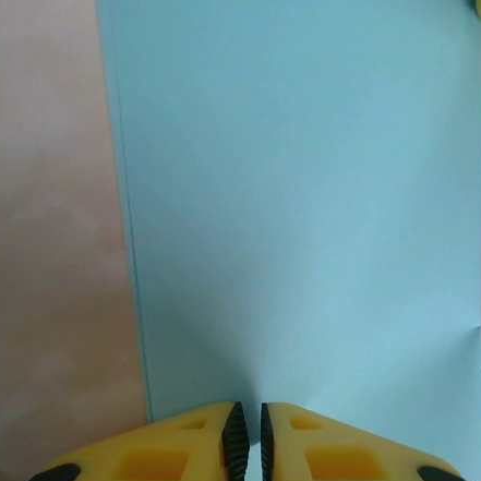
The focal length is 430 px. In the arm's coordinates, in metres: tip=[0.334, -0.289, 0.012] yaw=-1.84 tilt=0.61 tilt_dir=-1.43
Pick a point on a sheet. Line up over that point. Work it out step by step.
Sheet: pixel (304, 197)
Going straight down, the gripper lands at: (247, 422)
Gap right in the picture ≈ 0.013 m
Gap up in the picture ≈ 0.048 m
Picture right, in the arm's axes = (cos(yaw), sin(yaw)) = (cos(-1.84), sin(-1.84)) = (-0.266, -0.964)
Picture up, in the arm's axes = (-sin(yaw), cos(yaw)) = (0.964, -0.266)
Move = gap right × picture right + gap up × picture up = 0.013 × (-0.266, -0.964) + 0.048 × (0.964, -0.266) = (0.043, -0.025) m
Goal = tip + move = (0.334, -0.289) + (0.043, -0.025) = (0.377, -0.314) m
Length of the move = √(0.043² + (-0.025)²) = 0.050 m
Lined up to begin with (within 0.02 m)? 0.050 ≥ 0.02, so no
